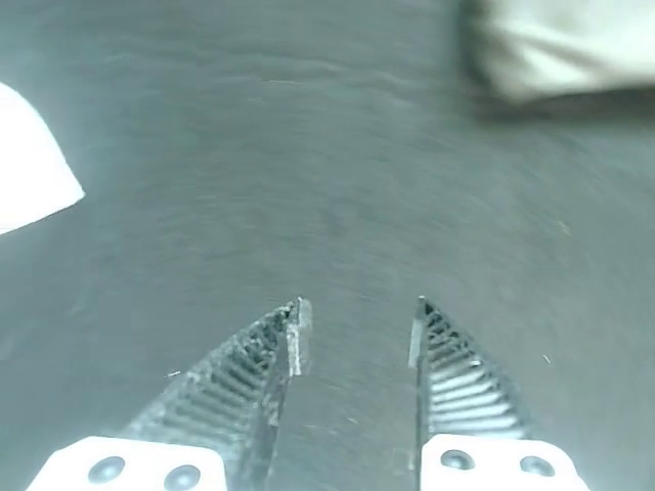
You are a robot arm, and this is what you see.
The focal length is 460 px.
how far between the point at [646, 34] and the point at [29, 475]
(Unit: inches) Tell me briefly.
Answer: Around 12.7 inches.
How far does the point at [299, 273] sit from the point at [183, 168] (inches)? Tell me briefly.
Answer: It comes to 2.6 inches.
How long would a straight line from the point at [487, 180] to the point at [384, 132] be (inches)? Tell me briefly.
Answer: Estimated: 1.9 inches.
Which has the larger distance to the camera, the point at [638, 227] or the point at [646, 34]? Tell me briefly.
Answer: The point at [638, 227] is the more distant one.
